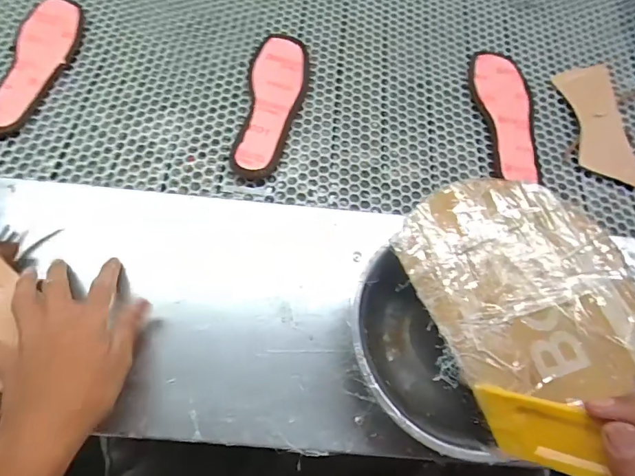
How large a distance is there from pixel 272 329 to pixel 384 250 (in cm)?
13.5

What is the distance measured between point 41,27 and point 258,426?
0.616 metres

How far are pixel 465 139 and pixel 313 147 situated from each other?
208 millimetres

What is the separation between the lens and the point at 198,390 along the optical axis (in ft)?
1.204

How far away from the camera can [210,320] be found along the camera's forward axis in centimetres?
39.5

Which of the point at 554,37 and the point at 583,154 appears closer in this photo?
the point at 583,154

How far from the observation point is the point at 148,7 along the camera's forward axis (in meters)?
0.606

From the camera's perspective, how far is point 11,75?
20.93 inches

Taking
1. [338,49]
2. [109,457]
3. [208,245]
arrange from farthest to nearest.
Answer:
1. [338,49]
2. [109,457]
3. [208,245]

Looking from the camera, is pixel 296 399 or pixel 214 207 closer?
pixel 296 399

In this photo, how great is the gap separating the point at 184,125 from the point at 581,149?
53.0cm

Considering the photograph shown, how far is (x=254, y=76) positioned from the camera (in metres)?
0.556

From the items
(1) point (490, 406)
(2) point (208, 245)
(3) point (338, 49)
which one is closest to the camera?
(1) point (490, 406)

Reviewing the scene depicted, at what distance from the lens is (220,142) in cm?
51.4

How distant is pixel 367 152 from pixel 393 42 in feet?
0.716

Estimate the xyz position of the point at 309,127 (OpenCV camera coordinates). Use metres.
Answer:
(-0.010, -0.148, 0.533)

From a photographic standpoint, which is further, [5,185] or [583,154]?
[583,154]

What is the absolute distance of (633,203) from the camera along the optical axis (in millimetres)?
509

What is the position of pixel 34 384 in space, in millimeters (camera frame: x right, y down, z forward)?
(-208, 108, 294)

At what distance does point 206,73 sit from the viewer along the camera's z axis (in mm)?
565

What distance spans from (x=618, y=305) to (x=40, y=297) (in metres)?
0.513

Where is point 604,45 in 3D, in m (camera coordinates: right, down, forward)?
(0.454, -0.304, 0.631)

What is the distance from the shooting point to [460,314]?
34.3cm
